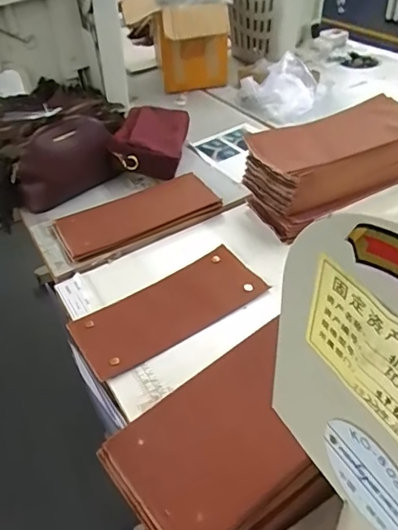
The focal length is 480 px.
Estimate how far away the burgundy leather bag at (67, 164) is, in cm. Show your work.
Opposite edges: (17, 184), (111, 136)
True size: about 18.6 cm
Size in pixels = sqrt((111 - 17)^2 + (184 - 136)^2) = 106 px
Depth = focal length * true size / size in pixels = 480 * 18.6 / 106 = 84.2 cm
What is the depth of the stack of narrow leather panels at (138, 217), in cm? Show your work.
Opposite edges: (61, 244), (211, 190)
True size: about 26.1 cm
Size in pixels = sqrt((211 - 61)^2 + (244 - 190)^2) = 159 px
Depth = focal length * true size / size in pixels = 480 * 26.1 / 159 = 78.8 cm
